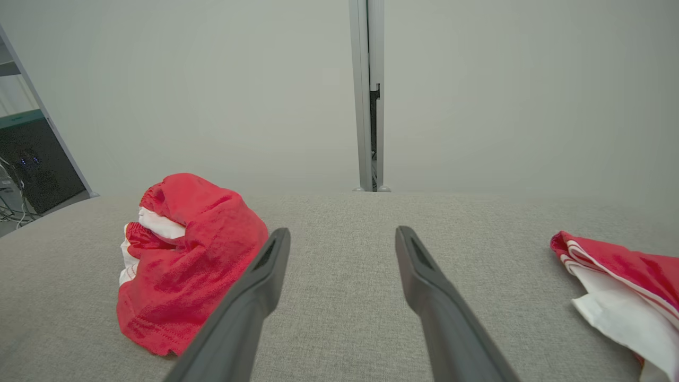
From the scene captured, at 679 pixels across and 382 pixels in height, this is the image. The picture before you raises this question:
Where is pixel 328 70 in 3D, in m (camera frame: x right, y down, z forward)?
(-0.022, -0.334, 0.620)

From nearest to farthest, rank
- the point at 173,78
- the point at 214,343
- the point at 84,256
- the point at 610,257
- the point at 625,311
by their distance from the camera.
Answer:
the point at 214,343, the point at 625,311, the point at 610,257, the point at 84,256, the point at 173,78

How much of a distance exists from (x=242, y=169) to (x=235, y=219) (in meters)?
0.582

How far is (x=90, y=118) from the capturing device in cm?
79.3

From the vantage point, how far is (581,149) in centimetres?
59.2

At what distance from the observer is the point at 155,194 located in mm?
305

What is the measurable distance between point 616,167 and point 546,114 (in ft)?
0.750

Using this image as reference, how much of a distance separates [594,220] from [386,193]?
275 millimetres

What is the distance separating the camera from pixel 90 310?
24.6 cm

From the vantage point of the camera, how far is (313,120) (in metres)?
0.682

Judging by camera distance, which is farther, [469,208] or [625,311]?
[469,208]

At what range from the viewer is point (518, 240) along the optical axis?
0.287m

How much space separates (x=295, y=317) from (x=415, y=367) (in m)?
0.099

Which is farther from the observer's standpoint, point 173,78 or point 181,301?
point 173,78

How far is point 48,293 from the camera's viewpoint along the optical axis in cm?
27.2

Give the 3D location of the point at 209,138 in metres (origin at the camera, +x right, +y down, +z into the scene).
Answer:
(-0.372, -0.211, 0.759)

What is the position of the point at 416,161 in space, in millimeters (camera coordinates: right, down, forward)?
(211, -132, 693)

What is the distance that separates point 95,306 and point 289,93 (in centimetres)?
58.0

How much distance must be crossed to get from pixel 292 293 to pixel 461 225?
21.9cm

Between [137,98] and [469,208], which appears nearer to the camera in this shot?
[469,208]

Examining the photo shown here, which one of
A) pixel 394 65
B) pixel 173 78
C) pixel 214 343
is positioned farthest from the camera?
pixel 173 78

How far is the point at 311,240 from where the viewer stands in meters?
0.311

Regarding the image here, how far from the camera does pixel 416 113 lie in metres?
0.634
